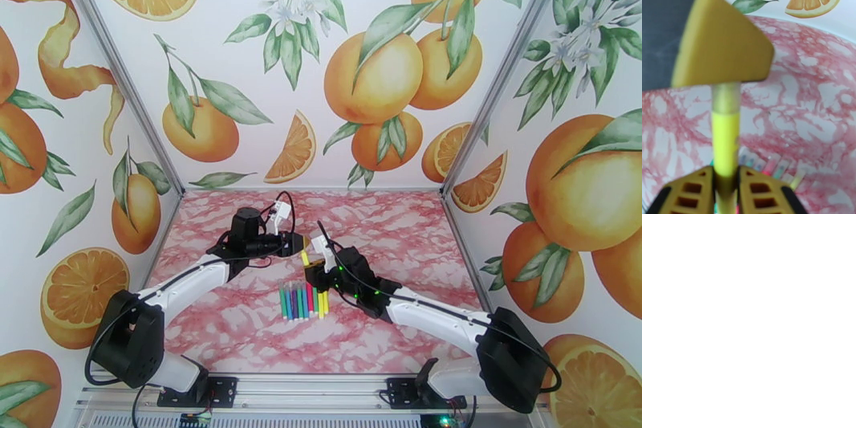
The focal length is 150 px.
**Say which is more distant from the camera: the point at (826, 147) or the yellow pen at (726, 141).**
point at (826, 147)

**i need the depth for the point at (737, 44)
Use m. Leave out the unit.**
0.045

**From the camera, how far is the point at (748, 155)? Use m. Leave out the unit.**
0.252

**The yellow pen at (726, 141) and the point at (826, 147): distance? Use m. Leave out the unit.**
0.224

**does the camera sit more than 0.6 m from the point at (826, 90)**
nope

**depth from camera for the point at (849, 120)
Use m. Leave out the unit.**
0.238

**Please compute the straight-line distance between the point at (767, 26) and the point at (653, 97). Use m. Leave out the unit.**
0.448

